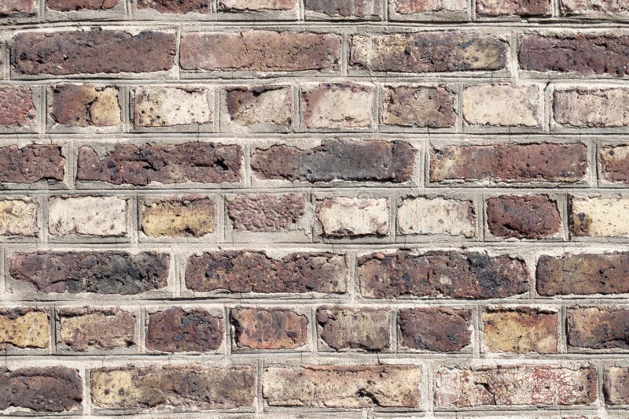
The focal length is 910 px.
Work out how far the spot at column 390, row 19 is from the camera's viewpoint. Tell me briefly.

Depth: 1196 mm.

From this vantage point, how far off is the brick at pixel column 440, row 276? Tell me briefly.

The camera is 1192 mm from the brick at pixel column 440, row 276.

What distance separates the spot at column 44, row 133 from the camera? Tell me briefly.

1193 mm, roughly.

